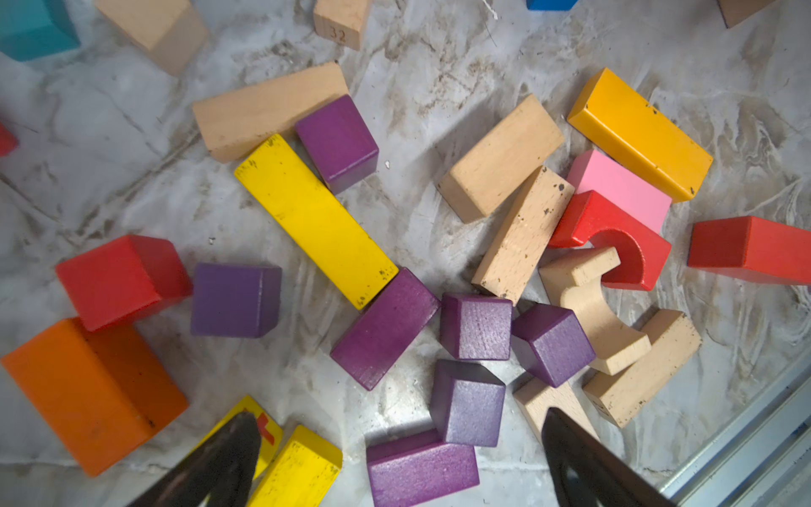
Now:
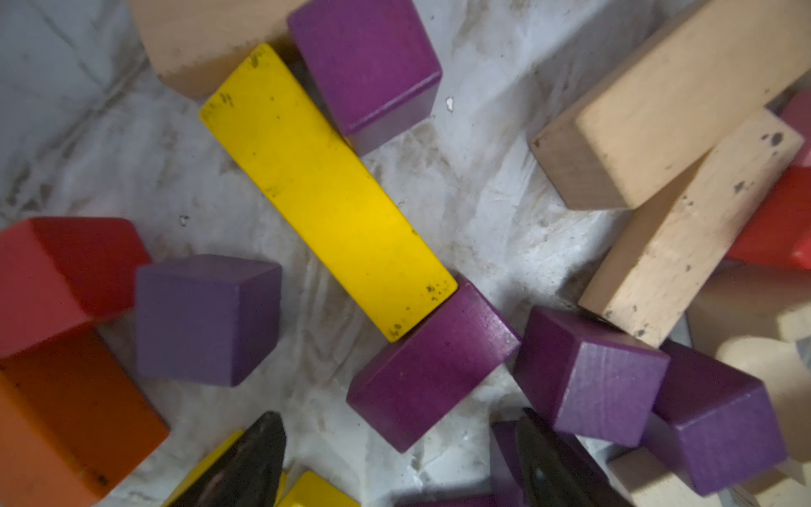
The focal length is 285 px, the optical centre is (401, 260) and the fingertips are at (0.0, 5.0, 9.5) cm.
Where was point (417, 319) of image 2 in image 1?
[375, 293]
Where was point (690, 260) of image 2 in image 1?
[526, 251]
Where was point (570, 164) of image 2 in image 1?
[455, 196]
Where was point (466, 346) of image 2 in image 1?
[407, 308]
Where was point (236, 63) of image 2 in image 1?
[258, 144]
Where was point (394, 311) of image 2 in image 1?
[359, 288]
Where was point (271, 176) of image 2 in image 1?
[279, 207]
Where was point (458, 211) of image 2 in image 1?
[397, 227]
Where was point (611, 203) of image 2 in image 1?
[477, 215]
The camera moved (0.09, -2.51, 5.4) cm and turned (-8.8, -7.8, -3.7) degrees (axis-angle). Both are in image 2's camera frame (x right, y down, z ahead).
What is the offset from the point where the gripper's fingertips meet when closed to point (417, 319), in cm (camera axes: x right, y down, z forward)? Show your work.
Match in image 1: (375, 293)
Lens distortion: small
Without the rotation = (375, 293) rotated by (8.8, 7.8, 3.7) degrees = (413, 249)
Shift in y = 249 - 319 = -70 px
Pixels from centre = 249 - 260 = -11 px
Depth = (focal length · move down - pixels from centre · move ahead) / shift = (285 · (-2.51) - (-11) · 5.4) / (-70) = (-715.35 - (-59.4)) / (-70) = -655.95 / (-70) = 9.4 cm
Right of the camera = (x - centre x) · depth / focal length = (417 - 401) · 9.4 / 285 = 0.5 cm
Down from the camera = (y - centre y) · depth / focal length = (319 - 260) · 9.4 / 285 = 1.9 cm
From the fingertips = (right, down, depth) - fingertips = (0.5, 1.9, 9.4) - (0.0, 5.0, 9.5) = (0.5, -3.1, -0.1) cm
Between the fingers? no
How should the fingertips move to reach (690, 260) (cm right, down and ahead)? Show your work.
Match in image 1: (526, 251)
Lens distortion: small
Without the rotation = (526, 251) rotated by (8.8, 7.8, 3.7) degrees = (580, 214)
Shift in x = 580 - 690 = -110 px
Pixels from centre = 580 - 401 = 179 px
Depth = (focal length · move right - pixels from centre · move ahead) / shift = (285 · 0.09 - 179 · 5.4) / (-110) = (25.65 - 966.6) / (-110) = -940.95 / (-110) = 8.6 cm
Right of the camera = (x - centre x) · depth / focal length = (690 - 401) · 8.6 / 285 = 8.7 cm
Down from the camera = (y - centre y) · depth / focal length = (260 - 260) · 8.6 / 285 = 0.0 cm
From the fingertips = (right, down, depth) - fingertips = (8.7, 0.0, 8.6) - (0.0, 5.0, 9.5) = (8.7, -5.0, -0.9) cm
Between the fingers? no
